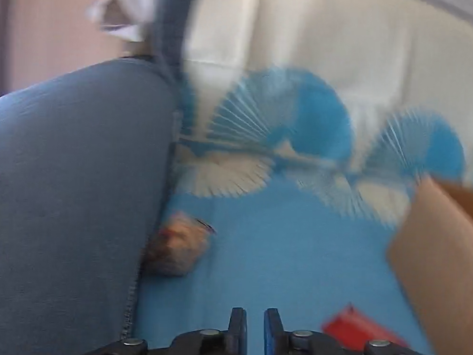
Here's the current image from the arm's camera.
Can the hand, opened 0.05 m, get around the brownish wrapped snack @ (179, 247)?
No.

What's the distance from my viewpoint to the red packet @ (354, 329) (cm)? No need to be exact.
Around 32 cm.

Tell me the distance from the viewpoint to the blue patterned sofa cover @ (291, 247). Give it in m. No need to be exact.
About 0.44 m.

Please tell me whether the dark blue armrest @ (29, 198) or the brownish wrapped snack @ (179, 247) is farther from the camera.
the brownish wrapped snack

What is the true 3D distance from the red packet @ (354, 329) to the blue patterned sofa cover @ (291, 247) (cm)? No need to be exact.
That's roughly 14 cm.

